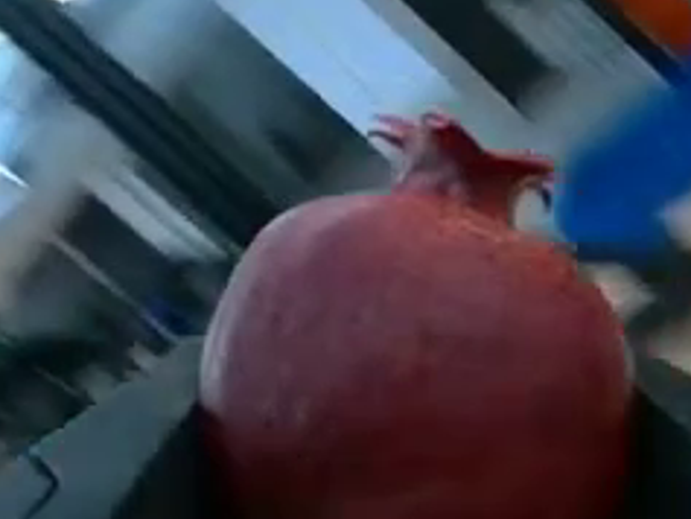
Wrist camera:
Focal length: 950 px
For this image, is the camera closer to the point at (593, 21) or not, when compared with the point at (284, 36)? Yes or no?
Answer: yes
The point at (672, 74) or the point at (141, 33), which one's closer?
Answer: the point at (672, 74)
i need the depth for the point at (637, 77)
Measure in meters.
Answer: 2.58 meters
